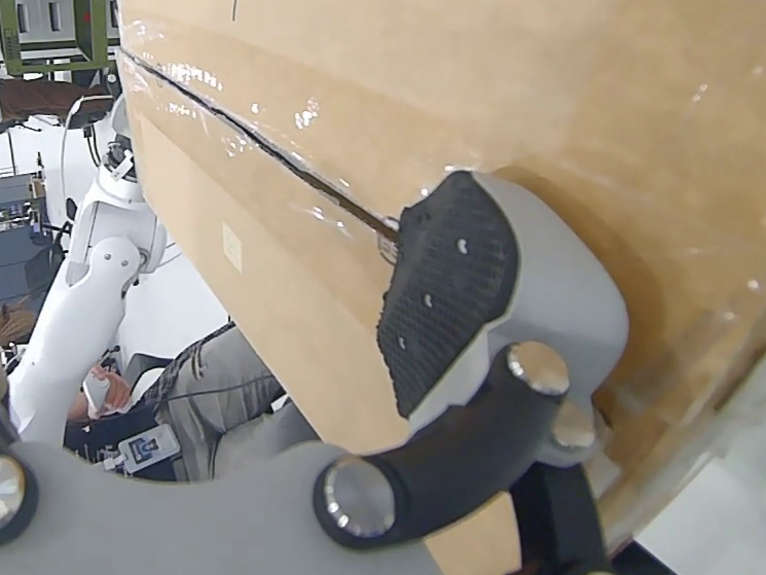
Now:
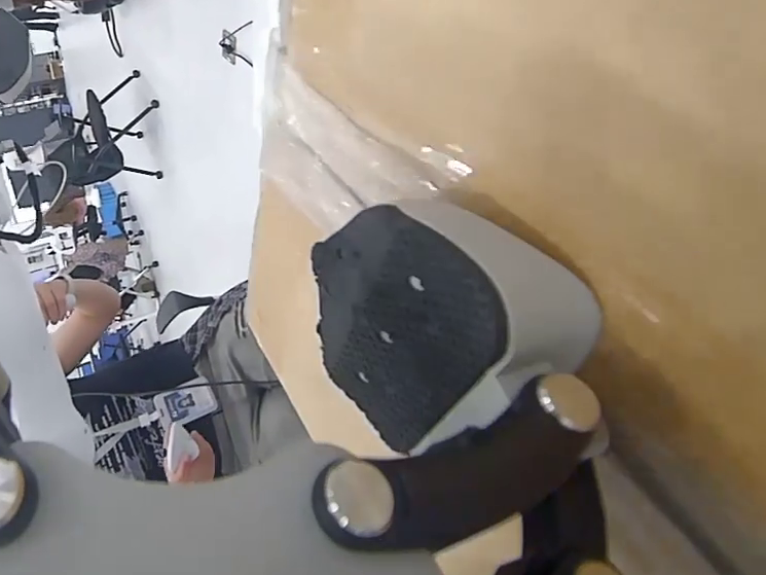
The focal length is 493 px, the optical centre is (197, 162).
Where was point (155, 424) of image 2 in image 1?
[120, 467]
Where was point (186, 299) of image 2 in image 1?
[149, 361]
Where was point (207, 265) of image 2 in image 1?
hidden
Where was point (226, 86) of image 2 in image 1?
hidden
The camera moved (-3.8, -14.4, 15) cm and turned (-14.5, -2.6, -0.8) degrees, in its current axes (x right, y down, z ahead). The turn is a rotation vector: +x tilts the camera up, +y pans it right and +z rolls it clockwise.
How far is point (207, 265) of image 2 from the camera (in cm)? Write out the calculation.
Same point in image 1: hidden, so can't triangulate
Depth by eye ≈ 283.3 cm
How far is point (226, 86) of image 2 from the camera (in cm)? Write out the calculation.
Same point in image 1: hidden, so can't triangulate
Depth by eye ≈ 215.2 cm
